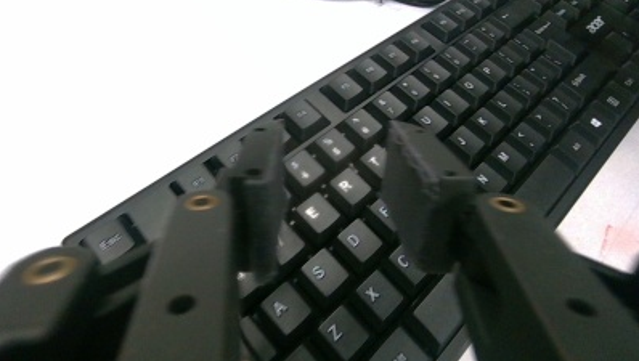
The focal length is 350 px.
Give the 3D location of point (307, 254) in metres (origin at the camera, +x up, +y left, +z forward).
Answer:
(-0.028, 0.005, 0.134)

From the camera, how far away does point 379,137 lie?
165 mm

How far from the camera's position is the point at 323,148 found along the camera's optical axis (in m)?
0.15

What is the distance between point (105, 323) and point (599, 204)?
0.22 metres

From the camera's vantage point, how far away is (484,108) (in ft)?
0.59

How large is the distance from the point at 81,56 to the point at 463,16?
0.23m

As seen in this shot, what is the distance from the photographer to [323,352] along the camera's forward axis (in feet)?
0.39

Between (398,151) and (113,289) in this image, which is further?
(398,151)

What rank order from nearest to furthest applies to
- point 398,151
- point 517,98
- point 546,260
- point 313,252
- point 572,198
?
1. point 546,260
2. point 398,151
3. point 313,252
4. point 572,198
5. point 517,98

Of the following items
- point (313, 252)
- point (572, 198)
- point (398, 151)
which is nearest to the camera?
point (398, 151)

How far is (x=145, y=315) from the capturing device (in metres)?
0.05

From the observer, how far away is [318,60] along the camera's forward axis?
0.702 feet

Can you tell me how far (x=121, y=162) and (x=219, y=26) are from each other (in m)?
0.11

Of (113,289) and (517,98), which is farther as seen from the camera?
(517,98)

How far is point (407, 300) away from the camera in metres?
0.13

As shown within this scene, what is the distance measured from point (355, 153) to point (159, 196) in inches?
3.33

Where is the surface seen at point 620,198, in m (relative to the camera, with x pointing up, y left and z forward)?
(-0.009, -0.159, 0.187)

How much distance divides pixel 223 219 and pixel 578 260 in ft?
0.22

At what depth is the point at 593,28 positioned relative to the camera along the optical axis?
0.24m

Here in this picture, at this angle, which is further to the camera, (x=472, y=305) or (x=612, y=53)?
(x=612, y=53)

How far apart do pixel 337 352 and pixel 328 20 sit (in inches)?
8.07

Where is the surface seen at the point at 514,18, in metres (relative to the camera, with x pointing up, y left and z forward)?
(0.102, -0.123, 0.221)

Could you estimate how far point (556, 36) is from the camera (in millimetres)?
218
